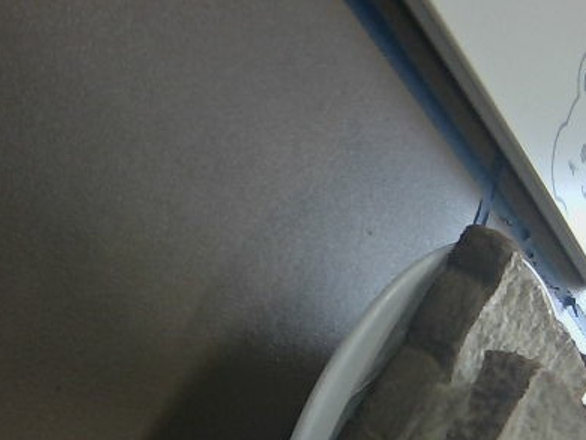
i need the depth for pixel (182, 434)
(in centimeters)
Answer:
17.1 cm
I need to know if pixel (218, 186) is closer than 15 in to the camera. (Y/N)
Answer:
Y
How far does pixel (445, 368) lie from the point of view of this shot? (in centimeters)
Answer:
18.2 cm
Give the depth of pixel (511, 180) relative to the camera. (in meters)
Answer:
0.310 m
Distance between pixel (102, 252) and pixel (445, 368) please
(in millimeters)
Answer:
93 mm
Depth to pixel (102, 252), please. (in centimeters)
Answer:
15.2 cm
